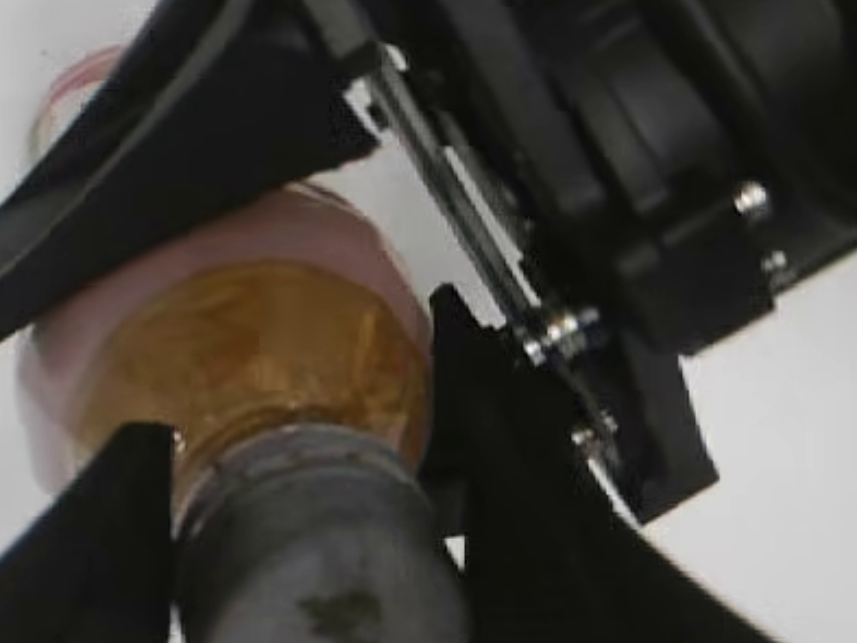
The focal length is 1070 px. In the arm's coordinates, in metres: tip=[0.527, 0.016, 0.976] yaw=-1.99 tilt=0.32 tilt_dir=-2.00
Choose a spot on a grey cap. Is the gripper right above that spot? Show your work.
Grey cap: pixel (323, 637)
Where the gripper would land: (324, 504)
Gap right in the image ≈ -0.007 m
Gap up in the image ≈ 0.000 m
Image right, in the arm's axes = (cos(yaw), sin(yaw)) = (cos(-1.99), sin(-1.99)) = (-0.407, -0.913)
Image up, in the arm's axes = (-sin(yaw), cos(yaw)) = (0.913, -0.407)
Move = gap right · image right + gap up · image up = -0.007 · (-0.407, -0.913) + 0.000 · (0.913, -0.407) = (0.003, 0.006) m
New position = tip + move = (0.527, 0.016) + (0.003, 0.006) = (0.530, 0.022) m
Length of the move = √(0.003² + 0.006²) = 0.007 m
Lined up (within 0.02 m)? 0.007 < 0.02, so yes
